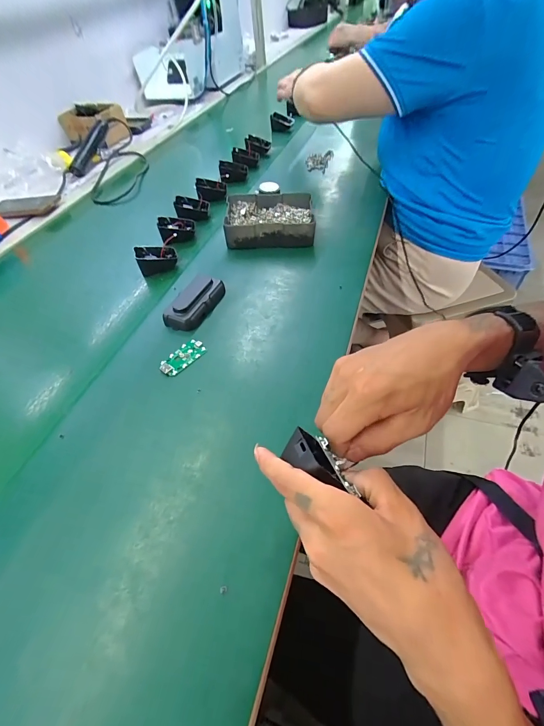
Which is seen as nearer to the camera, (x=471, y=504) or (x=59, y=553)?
(x=59, y=553)

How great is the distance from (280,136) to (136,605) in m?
1.233

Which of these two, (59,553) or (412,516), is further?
(59,553)

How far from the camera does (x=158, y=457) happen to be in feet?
1.161

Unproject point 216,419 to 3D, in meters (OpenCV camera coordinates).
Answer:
(-0.064, 0.065, 0.377)

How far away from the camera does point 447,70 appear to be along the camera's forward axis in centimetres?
55.9

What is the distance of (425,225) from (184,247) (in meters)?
0.508

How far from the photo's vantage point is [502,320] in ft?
0.915

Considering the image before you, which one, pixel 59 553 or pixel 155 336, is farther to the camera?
pixel 155 336

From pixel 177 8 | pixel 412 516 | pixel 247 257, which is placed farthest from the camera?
pixel 177 8

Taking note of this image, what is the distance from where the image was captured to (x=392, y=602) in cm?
17.5

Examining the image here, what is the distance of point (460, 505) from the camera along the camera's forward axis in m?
0.419

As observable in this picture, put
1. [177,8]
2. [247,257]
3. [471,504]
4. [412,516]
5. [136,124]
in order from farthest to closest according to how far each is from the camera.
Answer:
[177,8] > [136,124] > [247,257] > [471,504] > [412,516]

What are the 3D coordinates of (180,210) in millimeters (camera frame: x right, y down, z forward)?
(-185, -307, 654)

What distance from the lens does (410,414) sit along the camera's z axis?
227 millimetres

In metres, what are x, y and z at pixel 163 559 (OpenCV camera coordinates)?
(-0.099, 0.178, 0.293)

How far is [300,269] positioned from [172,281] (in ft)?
0.718

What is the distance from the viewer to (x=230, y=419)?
1.243ft

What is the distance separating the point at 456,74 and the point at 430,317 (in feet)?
1.501

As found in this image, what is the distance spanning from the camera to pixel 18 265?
71.4 centimetres

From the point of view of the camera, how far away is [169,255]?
0.577 metres

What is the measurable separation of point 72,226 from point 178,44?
3.559ft

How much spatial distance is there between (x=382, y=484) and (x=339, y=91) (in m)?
0.701
